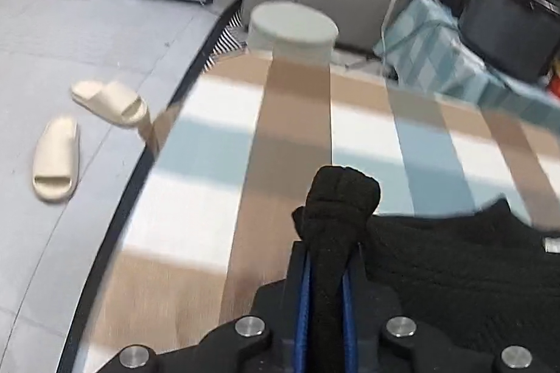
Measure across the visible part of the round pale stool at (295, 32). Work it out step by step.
Physical span ≈ 25.5 cm
Endpoints: (249, 21), (334, 42)
Span in pixels = √((334 - 249)² + (42 - 21)²) = 88 px
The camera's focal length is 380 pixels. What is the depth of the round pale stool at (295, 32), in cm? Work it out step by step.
Depth = focal length × physical span / span in pixels = 380 × 25.5 / 88 = 110.1 cm
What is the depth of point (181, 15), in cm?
135.7
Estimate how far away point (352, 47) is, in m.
1.334
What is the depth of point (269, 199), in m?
0.235
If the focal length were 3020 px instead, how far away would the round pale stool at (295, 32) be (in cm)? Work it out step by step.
Depth = focal length × physical span / span in pixels = 3020 × 25.5 / 88 = 875.1 cm
